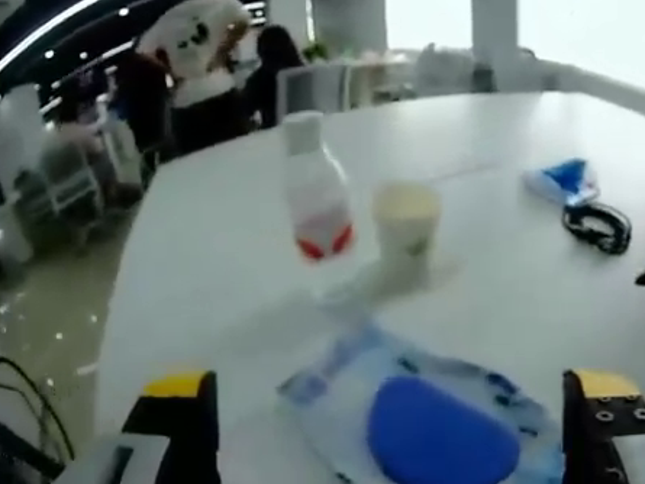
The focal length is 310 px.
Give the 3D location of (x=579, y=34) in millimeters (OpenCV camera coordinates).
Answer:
(1848, -1668, 1325)

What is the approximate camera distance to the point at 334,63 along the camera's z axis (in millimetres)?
1376

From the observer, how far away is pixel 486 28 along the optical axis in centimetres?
214.4

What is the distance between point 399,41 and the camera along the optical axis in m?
3.498

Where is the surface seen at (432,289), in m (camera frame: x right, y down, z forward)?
(0.105, 0.046, 0.280)

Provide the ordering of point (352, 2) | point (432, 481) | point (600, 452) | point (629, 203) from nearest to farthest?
point (600, 452) < point (432, 481) < point (629, 203) < point (352, 2)

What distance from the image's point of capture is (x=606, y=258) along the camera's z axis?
250mm

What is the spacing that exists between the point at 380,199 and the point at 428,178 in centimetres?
22.2

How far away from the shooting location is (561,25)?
4.687 feet

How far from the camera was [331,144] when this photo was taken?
2.229 feet

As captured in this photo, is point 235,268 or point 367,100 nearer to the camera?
point 235,268

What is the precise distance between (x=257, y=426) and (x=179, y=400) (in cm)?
14.2

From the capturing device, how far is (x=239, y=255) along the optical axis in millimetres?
383

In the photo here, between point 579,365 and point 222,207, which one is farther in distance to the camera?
point 222,207

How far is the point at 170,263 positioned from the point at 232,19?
4.914 feet

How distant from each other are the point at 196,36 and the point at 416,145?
1.391 m

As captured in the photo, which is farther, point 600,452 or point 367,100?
point 367,100

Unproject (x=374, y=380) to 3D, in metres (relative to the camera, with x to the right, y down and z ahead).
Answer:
(0.034, 0.099, 0.202)

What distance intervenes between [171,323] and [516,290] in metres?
0.362

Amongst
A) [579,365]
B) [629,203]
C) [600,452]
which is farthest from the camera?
[629,203]

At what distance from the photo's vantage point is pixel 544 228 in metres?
0.320

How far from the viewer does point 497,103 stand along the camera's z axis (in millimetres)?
927

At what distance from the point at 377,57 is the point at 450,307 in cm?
336.6
